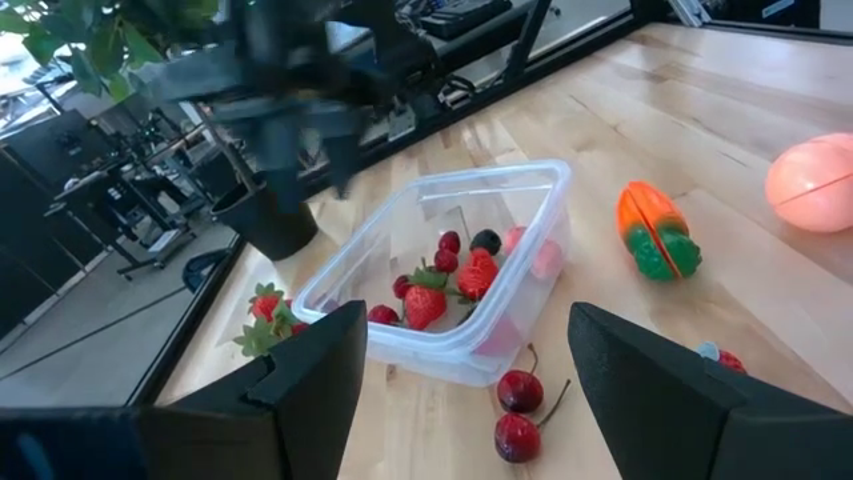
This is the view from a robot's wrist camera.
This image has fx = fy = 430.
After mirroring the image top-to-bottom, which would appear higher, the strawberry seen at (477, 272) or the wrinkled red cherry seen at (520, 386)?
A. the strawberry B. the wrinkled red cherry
B
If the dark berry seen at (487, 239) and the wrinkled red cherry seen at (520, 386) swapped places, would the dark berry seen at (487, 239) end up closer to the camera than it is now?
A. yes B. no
A
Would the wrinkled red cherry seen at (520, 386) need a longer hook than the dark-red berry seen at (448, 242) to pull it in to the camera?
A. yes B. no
B
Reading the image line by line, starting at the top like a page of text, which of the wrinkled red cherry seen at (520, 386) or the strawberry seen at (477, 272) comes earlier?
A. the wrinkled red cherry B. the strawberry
B
